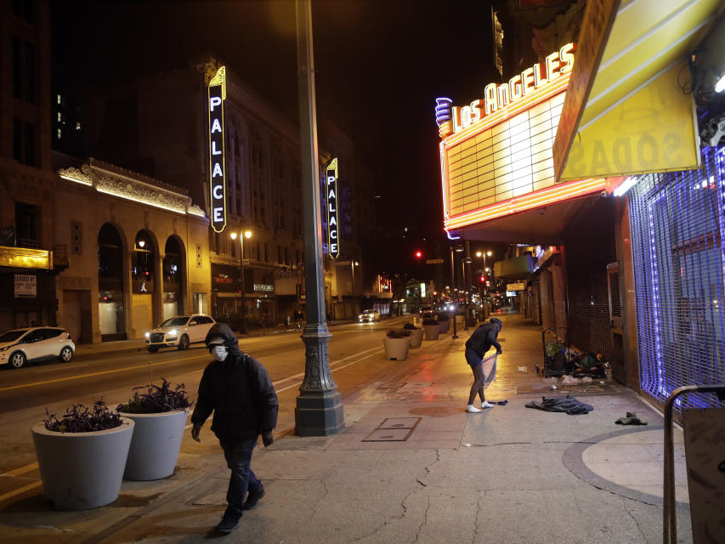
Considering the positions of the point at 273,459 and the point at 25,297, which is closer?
the point at 273,459

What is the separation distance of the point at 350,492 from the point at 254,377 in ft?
5.20

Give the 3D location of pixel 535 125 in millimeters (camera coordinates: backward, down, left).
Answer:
(-11816, -2962, -3481)

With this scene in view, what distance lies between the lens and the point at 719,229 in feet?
19.8

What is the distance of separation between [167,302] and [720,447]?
41.6 m

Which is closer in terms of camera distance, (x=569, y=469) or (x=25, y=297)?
(x=569, y=469)

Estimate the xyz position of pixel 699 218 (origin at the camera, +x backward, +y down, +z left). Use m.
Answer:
(-6.66, -0.60, -3.80)

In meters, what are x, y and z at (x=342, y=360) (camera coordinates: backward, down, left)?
(-20.69, 3.17, 0.70)

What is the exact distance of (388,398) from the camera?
11743mm

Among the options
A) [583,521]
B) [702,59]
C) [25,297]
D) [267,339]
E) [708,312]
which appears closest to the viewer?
[583,521]

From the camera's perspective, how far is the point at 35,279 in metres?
29.5

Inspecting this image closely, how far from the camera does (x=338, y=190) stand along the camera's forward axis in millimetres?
75010

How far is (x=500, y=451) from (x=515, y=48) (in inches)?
1044

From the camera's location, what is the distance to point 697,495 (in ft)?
10.6

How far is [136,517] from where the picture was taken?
525cm

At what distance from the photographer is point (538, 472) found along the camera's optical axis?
5964mm

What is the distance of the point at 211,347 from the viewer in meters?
5.15

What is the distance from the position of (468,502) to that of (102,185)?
115ft

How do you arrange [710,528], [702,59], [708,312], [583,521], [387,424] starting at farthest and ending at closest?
1. [387,424]
2. [708,312]
3. [702,59]
4. [583,521]
5. [710,528]

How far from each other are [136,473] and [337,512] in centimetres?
260

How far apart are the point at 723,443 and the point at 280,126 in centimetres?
6114

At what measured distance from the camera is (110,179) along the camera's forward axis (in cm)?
3578

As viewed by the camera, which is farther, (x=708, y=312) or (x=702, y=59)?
(x=708, y=312)
